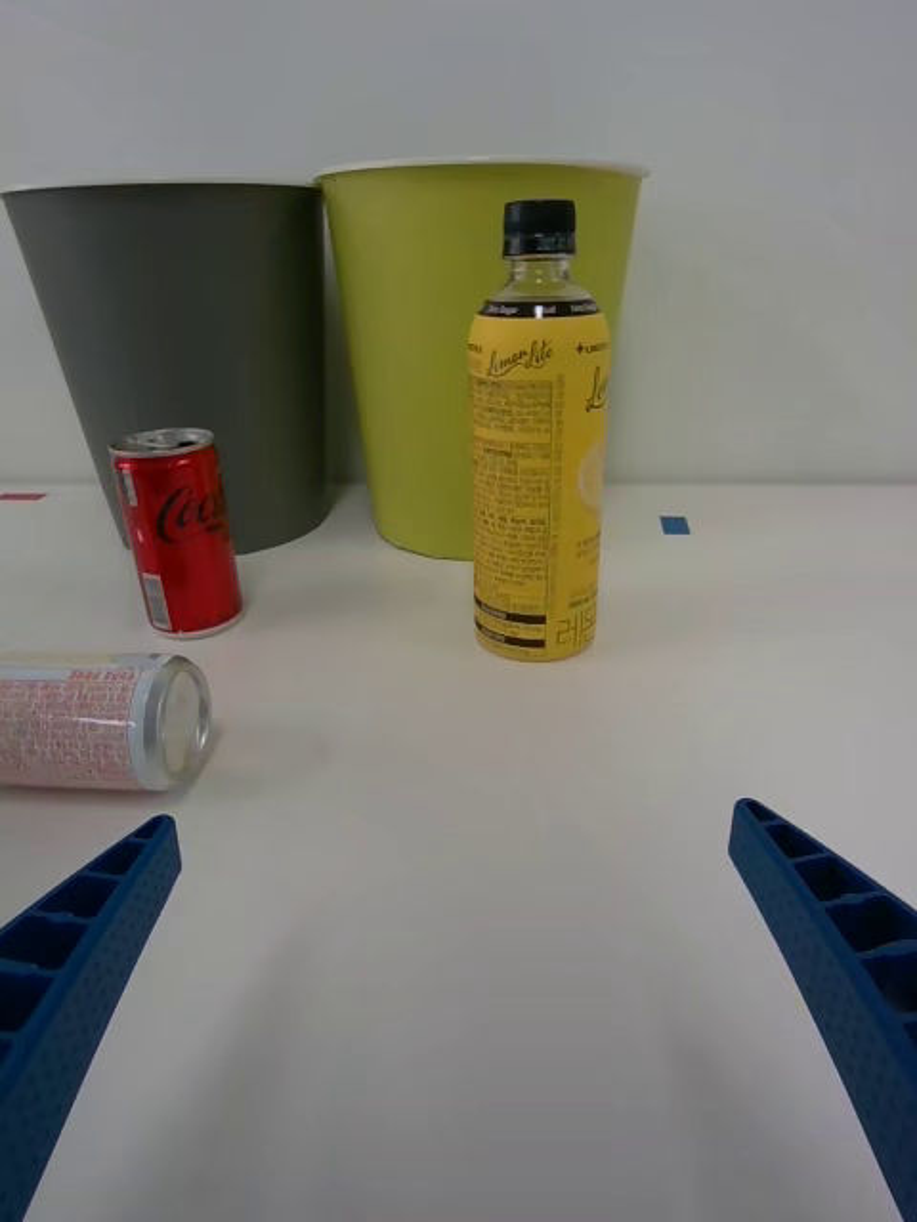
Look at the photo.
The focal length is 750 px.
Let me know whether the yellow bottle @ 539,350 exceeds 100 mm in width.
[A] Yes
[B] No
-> [B] No
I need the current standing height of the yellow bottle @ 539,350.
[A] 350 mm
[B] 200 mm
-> [B] 200 mm
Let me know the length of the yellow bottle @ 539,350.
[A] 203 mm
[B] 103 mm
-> [A] 203 mm
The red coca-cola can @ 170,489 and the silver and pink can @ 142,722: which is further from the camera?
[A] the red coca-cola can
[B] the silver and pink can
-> [A] the red coca-cola can
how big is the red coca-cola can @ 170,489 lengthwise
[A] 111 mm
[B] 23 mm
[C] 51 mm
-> [A] 111 mm
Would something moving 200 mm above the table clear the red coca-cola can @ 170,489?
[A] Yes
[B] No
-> [A] Yes
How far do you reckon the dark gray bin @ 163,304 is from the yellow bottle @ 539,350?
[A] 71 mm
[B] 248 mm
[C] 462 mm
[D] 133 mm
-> [B] 248 mm
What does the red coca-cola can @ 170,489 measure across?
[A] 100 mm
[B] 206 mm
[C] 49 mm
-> [C] 49 mm
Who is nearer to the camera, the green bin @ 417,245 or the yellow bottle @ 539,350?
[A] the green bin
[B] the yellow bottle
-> [B] the yellow bottle
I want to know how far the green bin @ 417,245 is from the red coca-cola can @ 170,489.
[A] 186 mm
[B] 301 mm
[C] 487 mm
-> [A] 186 mm
